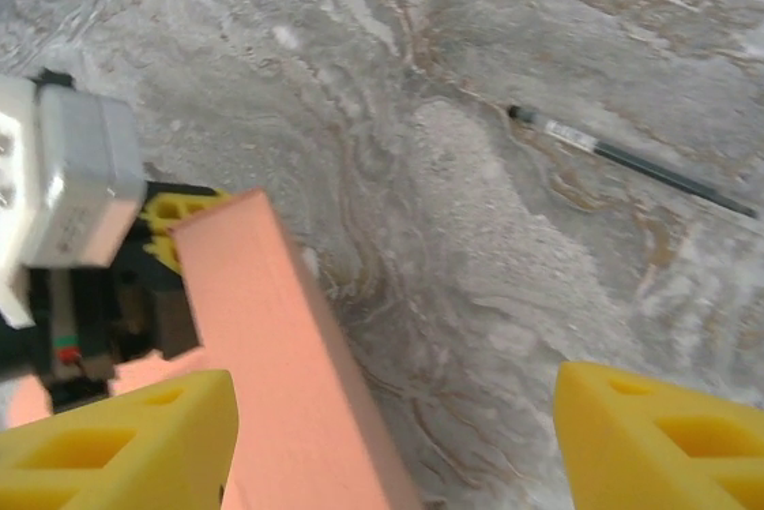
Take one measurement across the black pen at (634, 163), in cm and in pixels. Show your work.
Real size: about 13.1 cm
Edge pixels: (507, 109), (755, 214)
Apparent size = sqrt((755 - 507)^2 + (214 - 109)^2) = 269 px
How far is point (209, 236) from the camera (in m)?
0.207
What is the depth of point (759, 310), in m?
0.231
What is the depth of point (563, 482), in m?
0.241
